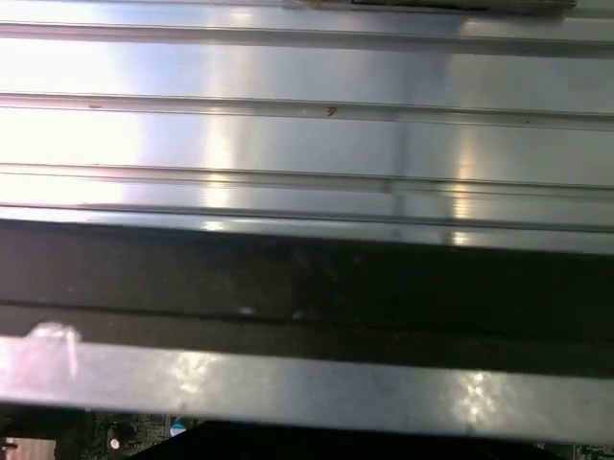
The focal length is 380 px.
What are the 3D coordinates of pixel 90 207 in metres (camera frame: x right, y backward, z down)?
(-0.125, -0.219, -0.016)

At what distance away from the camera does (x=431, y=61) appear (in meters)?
0.215

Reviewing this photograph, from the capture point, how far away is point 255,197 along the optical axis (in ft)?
0.720

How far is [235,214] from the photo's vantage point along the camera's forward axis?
22.0cm

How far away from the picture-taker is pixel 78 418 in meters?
0.180

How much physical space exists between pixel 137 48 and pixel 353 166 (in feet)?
0.455

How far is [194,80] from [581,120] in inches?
8.74

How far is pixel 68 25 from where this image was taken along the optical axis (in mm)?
209

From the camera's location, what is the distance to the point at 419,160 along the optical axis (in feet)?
0.712

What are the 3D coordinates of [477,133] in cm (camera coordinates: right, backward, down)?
(9.8, -21.6, -5.8)

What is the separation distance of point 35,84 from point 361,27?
185mm

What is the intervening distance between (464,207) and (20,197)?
257 millimetres

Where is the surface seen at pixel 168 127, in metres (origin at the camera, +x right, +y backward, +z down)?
(-0.079, -0.219, -0.062)

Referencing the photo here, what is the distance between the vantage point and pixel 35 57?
0.209 m

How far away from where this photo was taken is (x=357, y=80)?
216 mm

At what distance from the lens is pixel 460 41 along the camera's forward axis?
0.214 meters

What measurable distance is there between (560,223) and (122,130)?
0.259 meters

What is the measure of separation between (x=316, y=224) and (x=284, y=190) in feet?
0.088
